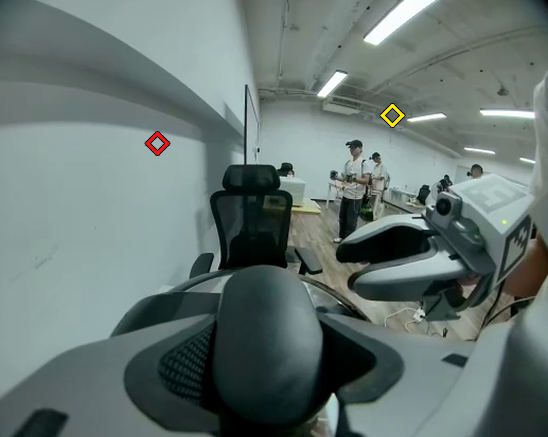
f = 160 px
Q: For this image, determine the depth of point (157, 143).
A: Around 56.6 cm.
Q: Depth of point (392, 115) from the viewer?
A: Around 410.9 cm.
